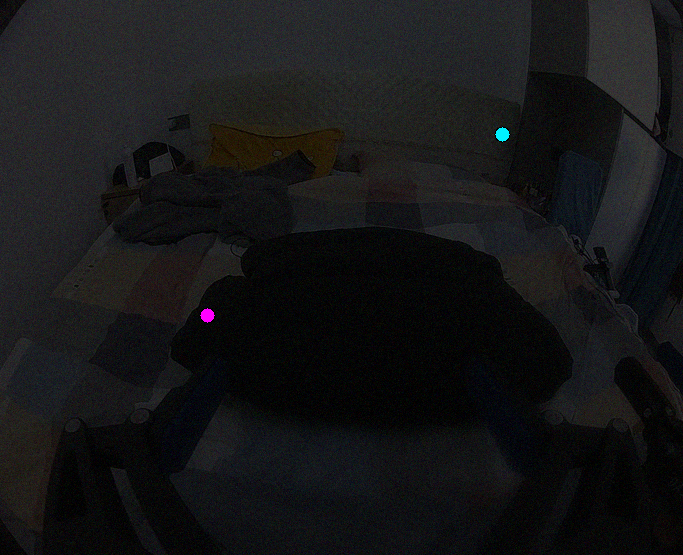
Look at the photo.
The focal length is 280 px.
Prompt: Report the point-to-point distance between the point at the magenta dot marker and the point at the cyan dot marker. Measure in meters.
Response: 1.579

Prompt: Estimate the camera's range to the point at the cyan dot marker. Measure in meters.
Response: 1.189

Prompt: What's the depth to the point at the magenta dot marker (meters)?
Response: 0.301

